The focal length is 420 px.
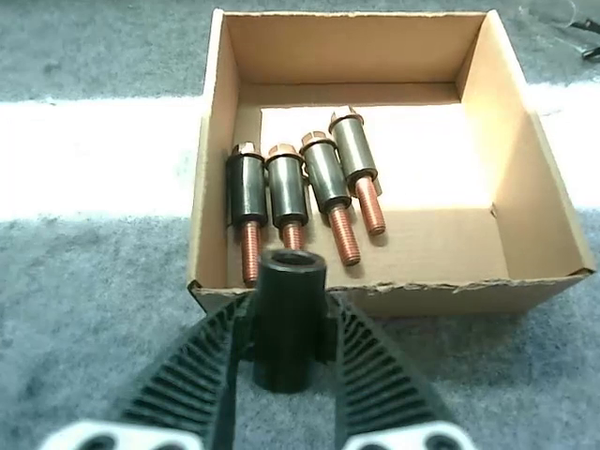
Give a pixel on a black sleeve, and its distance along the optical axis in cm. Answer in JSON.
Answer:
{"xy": [289, 328], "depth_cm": 11.8}

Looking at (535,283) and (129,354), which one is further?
(129,354)

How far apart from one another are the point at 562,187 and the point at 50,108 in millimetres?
276

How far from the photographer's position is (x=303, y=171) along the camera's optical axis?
8.95 inches

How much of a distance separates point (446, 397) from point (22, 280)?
20.0 centimetres

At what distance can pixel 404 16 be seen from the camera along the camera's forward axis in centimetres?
22.9

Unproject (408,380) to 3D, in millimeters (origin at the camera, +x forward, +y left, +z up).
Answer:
(90, -21, -33)

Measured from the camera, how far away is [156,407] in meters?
0.08

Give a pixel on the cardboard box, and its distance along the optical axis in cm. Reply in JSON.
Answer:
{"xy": [355, 46], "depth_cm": 24.4}

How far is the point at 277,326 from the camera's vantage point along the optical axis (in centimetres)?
11.8

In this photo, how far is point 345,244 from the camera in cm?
20.5

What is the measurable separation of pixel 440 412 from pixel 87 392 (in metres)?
0.15

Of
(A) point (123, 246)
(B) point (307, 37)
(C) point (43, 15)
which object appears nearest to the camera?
(A) point (123, 246)

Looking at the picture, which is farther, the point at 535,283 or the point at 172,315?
the point at 172,315

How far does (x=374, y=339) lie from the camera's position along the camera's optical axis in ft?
0.34

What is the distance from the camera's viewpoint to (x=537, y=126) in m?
0.19

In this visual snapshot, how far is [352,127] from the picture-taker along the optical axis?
0.23 m

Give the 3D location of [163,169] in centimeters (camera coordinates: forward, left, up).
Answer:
(23.4, 8.1, 3.1)

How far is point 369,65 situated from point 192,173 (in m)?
0.12
